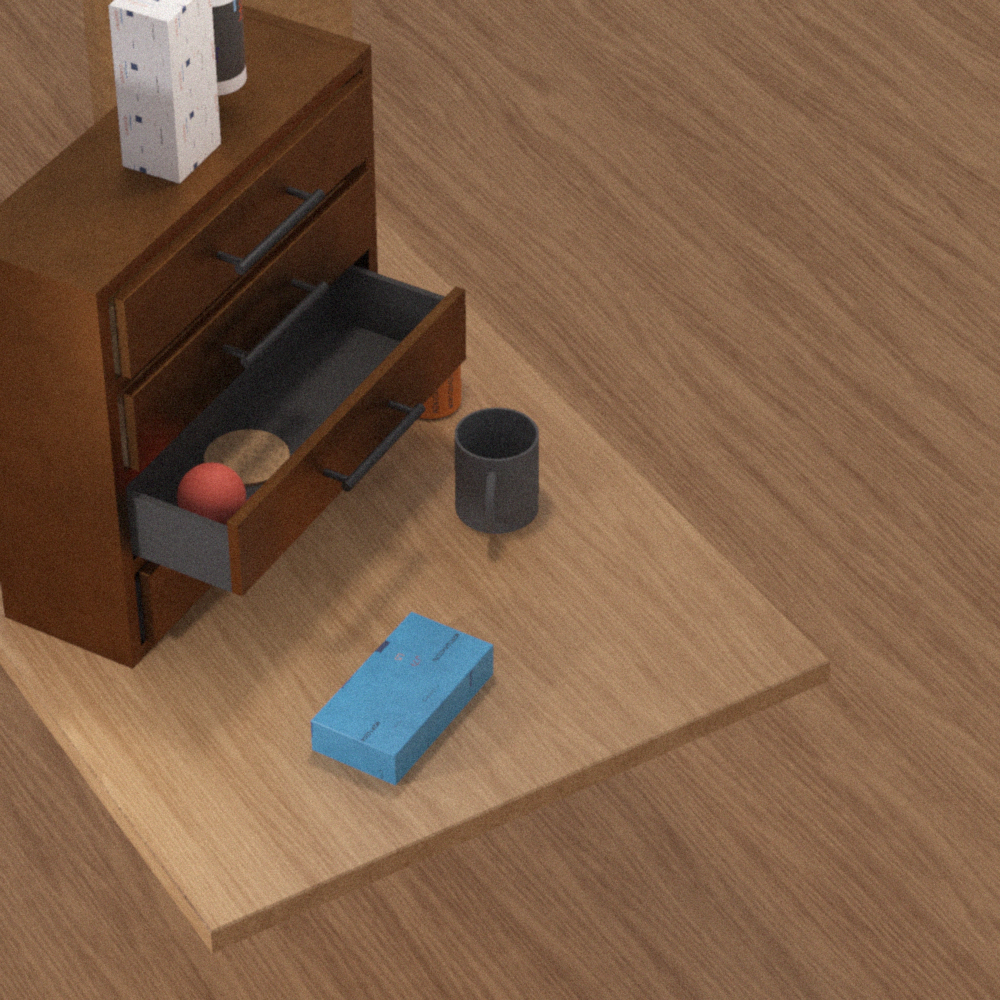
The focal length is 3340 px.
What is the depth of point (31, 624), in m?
3.339
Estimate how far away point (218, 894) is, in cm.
306.4
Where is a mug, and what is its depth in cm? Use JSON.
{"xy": [496, 470], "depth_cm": 339.7}
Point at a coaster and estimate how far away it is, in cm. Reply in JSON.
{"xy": [249, 454], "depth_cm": 333.9}
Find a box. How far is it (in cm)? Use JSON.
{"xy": [402, 698], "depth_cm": 320.5}
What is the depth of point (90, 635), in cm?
329.9
